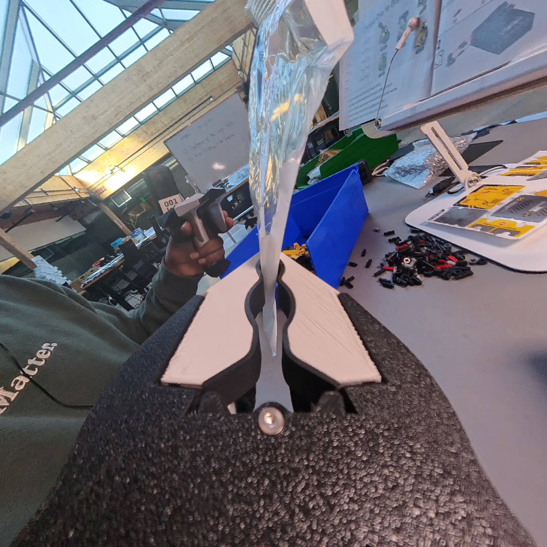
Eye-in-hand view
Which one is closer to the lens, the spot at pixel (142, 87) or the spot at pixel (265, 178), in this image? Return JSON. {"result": "spot at pixel (265, 178)"}
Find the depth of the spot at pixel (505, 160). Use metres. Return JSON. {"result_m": 0.373}
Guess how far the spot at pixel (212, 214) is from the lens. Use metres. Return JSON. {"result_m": 0.352}
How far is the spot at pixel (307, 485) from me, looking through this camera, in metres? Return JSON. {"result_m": 0.043}
